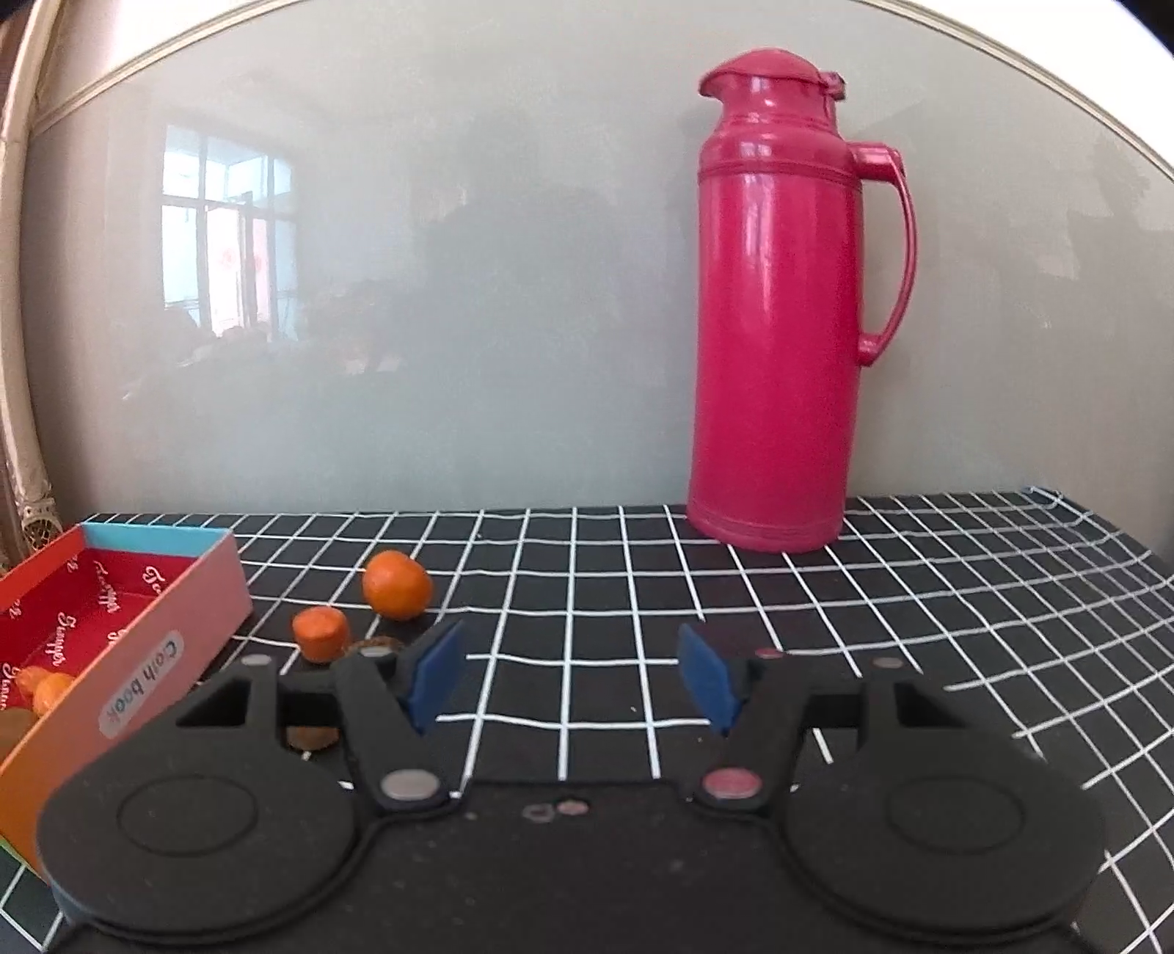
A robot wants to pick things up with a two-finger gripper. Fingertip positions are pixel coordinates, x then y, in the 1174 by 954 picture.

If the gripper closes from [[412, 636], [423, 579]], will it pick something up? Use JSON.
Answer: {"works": true}

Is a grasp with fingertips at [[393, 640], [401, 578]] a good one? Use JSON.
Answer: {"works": true}

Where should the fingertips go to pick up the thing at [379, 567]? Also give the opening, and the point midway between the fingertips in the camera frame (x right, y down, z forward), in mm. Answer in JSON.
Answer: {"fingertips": [[349, 597], [462, 605]], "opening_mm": 73, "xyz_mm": [-101, 61, 310]}

